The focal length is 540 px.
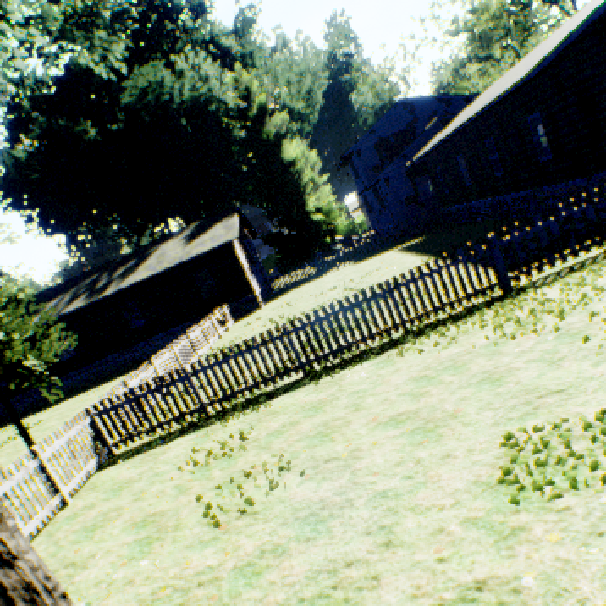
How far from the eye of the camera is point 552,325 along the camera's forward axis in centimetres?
843

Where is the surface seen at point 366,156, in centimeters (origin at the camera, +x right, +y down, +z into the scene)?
(573, -1234, 4995)

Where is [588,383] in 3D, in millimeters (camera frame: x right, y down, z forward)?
(3363, 971, 6119)

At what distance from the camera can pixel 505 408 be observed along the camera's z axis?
6.39m

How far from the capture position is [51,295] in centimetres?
3814

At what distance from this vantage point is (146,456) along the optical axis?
11.5 meters

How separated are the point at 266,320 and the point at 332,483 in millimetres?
20746

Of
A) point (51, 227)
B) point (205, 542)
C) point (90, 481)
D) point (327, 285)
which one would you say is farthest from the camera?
point (51, 227)

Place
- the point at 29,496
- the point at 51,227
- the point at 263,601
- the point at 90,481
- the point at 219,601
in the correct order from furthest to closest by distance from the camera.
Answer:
the point at 51,227
the point at 90,481
the point at 29,496
the point at 219,601
the point at 263,601

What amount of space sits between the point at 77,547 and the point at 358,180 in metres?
51.7

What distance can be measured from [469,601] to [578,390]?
3393mm

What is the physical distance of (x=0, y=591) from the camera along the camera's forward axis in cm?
284

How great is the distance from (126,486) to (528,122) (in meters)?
18.0

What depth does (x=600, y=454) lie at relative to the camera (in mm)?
4653

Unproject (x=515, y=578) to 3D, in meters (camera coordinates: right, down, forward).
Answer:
(1.55, 2.01, 3.61)

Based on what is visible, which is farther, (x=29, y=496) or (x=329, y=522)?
(x=29, y=496)

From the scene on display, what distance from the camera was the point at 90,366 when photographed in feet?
116

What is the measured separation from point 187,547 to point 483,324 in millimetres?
6868

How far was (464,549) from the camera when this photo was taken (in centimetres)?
416

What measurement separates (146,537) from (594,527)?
5.77 metres

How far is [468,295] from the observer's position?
1218 centimetres

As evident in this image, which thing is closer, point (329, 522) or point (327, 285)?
point (329, 522)

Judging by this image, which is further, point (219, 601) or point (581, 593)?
point (219, 601)
